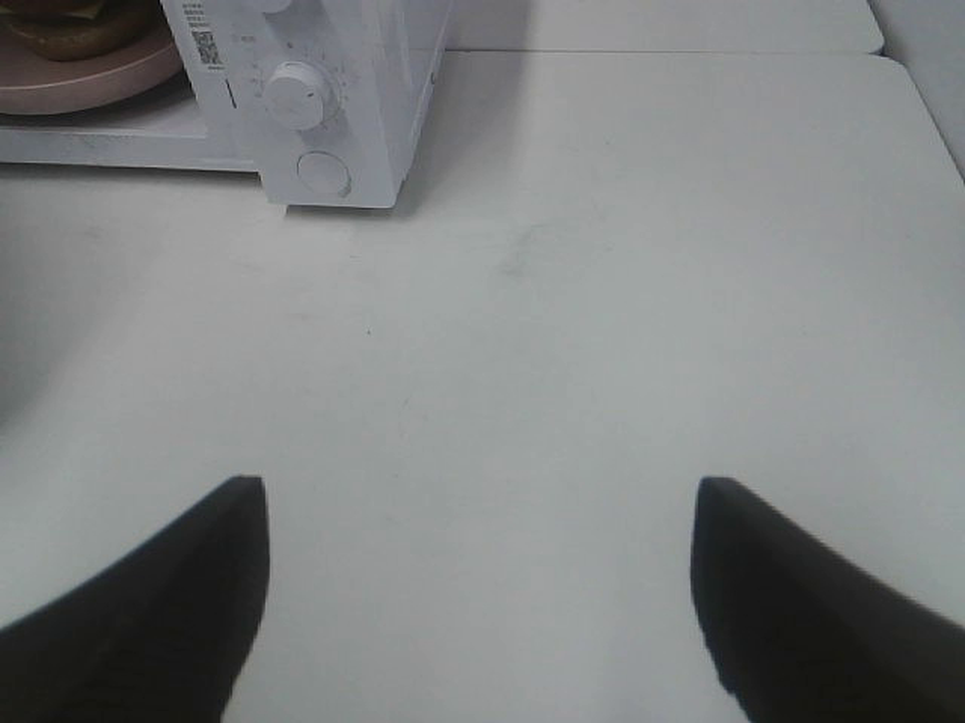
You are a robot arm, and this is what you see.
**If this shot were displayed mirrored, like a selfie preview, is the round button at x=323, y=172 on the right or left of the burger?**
Left

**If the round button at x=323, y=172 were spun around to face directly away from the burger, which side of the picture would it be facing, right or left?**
Right

